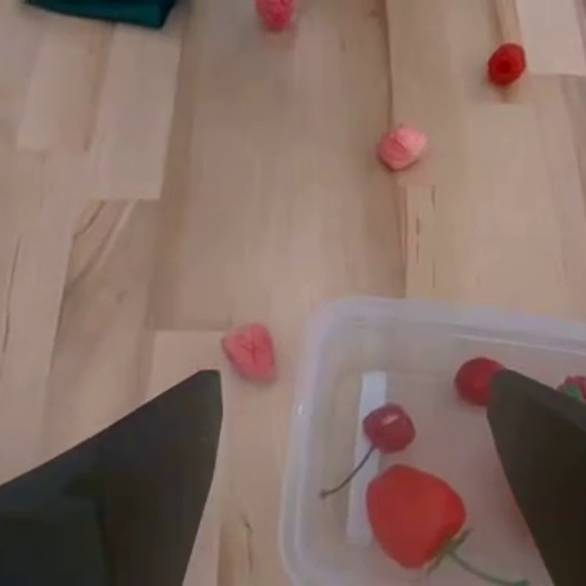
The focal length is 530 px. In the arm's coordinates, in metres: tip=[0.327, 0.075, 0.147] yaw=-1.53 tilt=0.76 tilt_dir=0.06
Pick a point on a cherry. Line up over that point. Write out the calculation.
Cherry: pixel (386, 427)
Where the gripper would land: (339, 463)
Offset right in the image ≈ 0.022 m
Offset up in the image ≈ 0.016 m
Image right, in the arm's axes = (cos(yaw), sin(yaw)) = (cos(-1.53), sin(-1.53)) = (0.041, -0.999)
Image up, in the arm's axes = (-sin(yaw), cos(yaw)) = (0.999, 0.041)
Move = offset right * image right + offset up * image up = 0.022 * (0.041, -0.999) + 0.016 * (0.999, 0.041) = (0.017, -0.021) m
Target = tip + move = (0.327, 0.075) + (0.017, -0.021) = (0.344, 0.054) m
Length of the move = sqrt(0.017^2 + (-0.021)^2) = 0.027 m
Lined up to begin with (within 0.02 m)? 0.027 >= 0.02, so no
